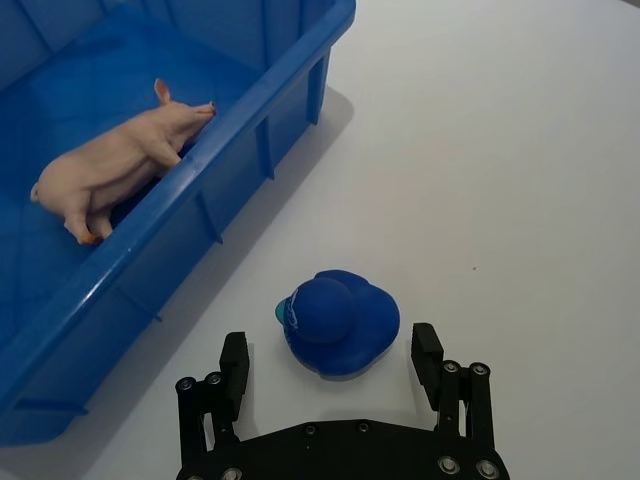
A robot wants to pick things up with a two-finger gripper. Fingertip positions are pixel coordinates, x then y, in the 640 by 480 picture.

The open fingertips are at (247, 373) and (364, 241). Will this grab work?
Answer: Yes

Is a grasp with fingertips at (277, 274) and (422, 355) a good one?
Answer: Yes

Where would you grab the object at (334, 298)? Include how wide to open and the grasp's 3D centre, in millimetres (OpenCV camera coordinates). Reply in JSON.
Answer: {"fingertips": [[270, 283], [408, 365]], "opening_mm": 73, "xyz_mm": [9, 38, 180]}

